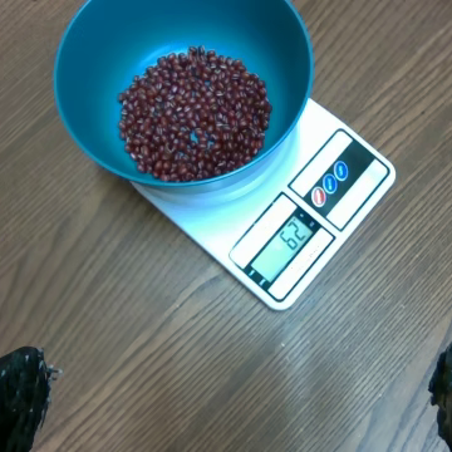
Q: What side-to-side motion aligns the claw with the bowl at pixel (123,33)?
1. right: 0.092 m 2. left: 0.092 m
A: 2. left: 0.092 m
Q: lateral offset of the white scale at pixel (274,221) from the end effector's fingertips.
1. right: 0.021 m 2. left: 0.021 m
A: 1. right: 0.021 m
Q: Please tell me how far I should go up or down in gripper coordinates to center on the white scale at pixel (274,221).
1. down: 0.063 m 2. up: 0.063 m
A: 1. down: 0.063 m
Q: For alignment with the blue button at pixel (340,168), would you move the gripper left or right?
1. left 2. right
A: 2. right
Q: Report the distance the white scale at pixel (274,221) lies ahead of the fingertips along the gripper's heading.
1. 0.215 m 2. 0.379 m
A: 1. 0.215 m
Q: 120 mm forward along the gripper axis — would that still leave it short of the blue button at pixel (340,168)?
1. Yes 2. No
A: 1. Yes
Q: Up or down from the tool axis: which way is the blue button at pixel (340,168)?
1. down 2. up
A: 1. down
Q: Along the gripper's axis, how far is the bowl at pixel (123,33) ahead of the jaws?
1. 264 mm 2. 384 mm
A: 1. 264 mm
